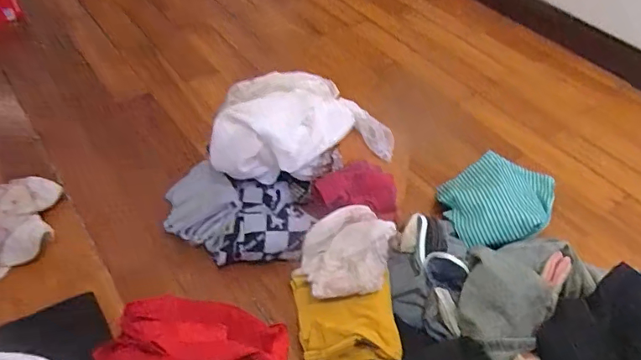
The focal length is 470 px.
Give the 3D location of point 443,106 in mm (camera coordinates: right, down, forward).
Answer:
(323, -194, 1232)

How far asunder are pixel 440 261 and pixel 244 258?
0.326m

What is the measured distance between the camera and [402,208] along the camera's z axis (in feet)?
3.080

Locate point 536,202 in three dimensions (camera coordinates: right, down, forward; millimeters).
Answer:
(389, 41, 839)

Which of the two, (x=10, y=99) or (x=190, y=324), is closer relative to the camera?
(x=190, y=324)

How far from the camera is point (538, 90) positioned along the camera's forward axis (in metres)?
1.365

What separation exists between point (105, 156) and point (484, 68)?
3.710ft

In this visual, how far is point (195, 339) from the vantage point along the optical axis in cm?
73.4

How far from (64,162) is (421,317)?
92.8 cm

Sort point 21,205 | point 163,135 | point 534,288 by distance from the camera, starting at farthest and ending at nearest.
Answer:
point 163,135, point 21,205, point 534,288

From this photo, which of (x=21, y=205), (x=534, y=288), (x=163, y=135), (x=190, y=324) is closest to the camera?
(x=534, y=288)

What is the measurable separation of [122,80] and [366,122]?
73.9 cm

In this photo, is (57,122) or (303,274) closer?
(303,274)

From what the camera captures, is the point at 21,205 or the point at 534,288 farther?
the point at 21,205

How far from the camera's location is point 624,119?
1.280 metres

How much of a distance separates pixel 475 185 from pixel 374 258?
289 millimetres

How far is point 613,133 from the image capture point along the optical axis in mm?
1254

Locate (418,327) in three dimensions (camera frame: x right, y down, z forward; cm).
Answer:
(15.6, 23.6, 75.2)

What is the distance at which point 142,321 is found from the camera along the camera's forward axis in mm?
742

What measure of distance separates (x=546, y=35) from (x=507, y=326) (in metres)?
1.109

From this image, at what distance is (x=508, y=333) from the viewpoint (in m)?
0.677

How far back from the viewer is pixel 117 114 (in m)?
1.193

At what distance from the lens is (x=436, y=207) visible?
94.9cm
